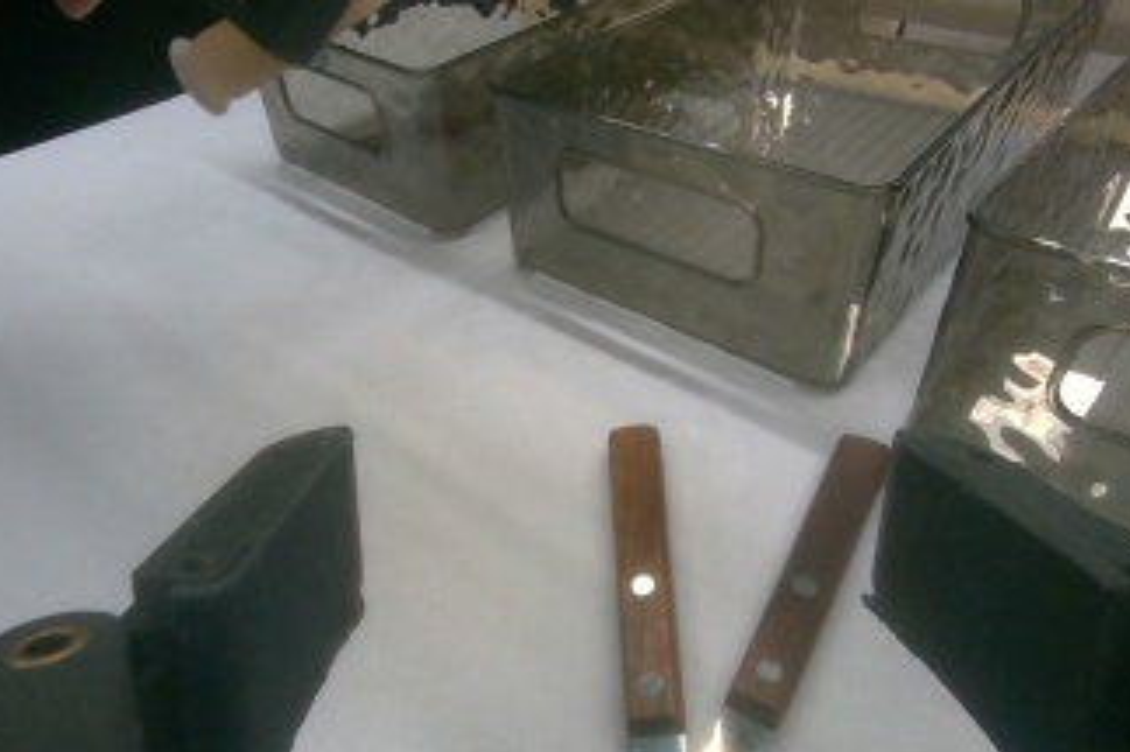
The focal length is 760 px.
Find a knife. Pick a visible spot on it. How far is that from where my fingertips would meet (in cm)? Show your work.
Where the fingertips would meet: at (608, 464), depth ≈ 11.2 cm
Knife: at (781, 641), depth ≈ 18.5 cm
Forward = object depth - fingertip depth = 18.5 - 11.2 = 7.3 cm
Right of the fingertips ≈ 4.8 cm
Down from the fingertips ≈ 4.7 cm
Total distance = √(forward² + right² + down²) = √(7.3² + 4.8² + 4.7²) = 9.9 cm
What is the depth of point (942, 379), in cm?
22.3
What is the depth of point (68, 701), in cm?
5.5
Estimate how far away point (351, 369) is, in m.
0.29
